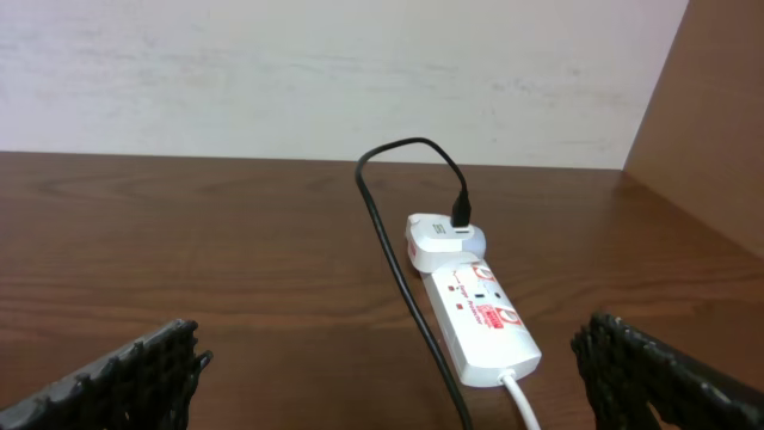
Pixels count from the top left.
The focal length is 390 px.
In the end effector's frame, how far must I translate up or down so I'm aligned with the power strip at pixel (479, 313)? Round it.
For the arm to point straight at the power strip at pixel (479, 313), its up/down shift in the end effector's frame is 13 centimetres down.

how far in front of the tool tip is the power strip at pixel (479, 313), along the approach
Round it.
Estimated 18 centimetres.

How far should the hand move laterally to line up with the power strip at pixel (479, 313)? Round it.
8 centimetres right to line up with the power strip at pixel (479, 313).

